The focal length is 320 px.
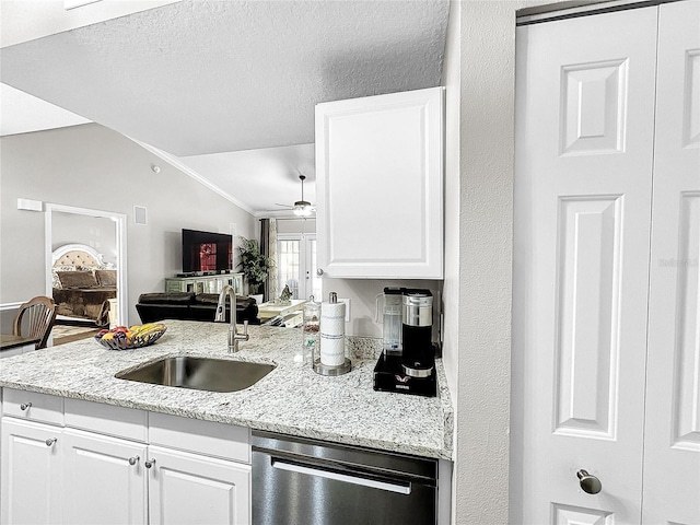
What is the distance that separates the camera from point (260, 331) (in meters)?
2.10

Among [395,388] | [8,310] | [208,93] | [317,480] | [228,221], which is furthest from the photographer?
[228,221]

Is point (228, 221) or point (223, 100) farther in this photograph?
point (228, 221)

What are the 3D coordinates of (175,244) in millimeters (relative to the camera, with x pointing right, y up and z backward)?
(-3210, 332, -5965)

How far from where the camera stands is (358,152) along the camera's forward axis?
4.13 feet

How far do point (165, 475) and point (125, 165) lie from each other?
5319mm

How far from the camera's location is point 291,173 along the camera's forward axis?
18.5ft

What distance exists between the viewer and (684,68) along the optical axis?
71 cm

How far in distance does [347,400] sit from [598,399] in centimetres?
71

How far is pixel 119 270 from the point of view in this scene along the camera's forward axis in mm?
4918

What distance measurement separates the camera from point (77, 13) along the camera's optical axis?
3.94 feet

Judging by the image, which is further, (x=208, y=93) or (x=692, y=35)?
(x=208, y=93)

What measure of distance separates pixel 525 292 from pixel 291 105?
1502mm

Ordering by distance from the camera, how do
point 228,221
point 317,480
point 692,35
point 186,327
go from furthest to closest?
1. point 228,221
2. point 186,327
3. point 317,480
4. point 692,35

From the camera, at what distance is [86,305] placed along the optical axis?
5.68m

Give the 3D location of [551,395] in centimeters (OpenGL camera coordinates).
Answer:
(49, -32, -79)

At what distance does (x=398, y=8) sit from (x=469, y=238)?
2.69 feet

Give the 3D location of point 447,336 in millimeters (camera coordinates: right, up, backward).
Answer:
(350, -264, -1160)

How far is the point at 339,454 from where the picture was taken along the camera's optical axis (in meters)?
0.96

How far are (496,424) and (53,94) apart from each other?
7.90 feet

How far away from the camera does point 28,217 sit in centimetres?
387

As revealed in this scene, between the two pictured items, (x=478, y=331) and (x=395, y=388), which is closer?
(x=478, y=331)

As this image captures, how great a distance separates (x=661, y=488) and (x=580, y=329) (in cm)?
38
